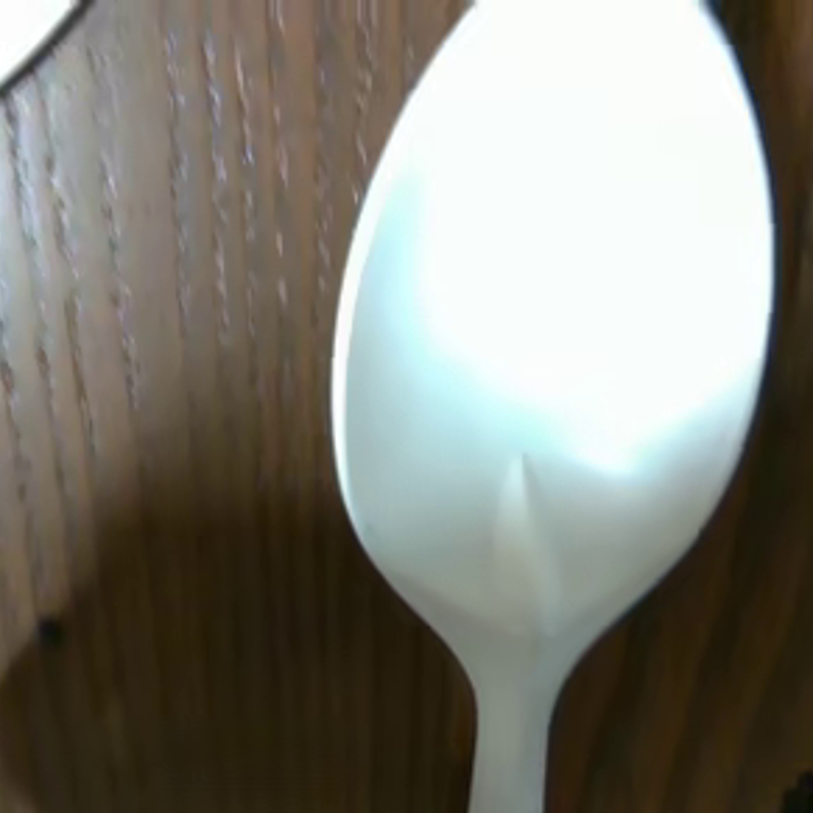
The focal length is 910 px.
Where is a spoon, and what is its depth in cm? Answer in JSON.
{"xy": [560, 261], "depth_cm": 8.2}
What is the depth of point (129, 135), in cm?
8.3
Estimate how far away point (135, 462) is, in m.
0.097
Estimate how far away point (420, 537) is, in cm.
9.3
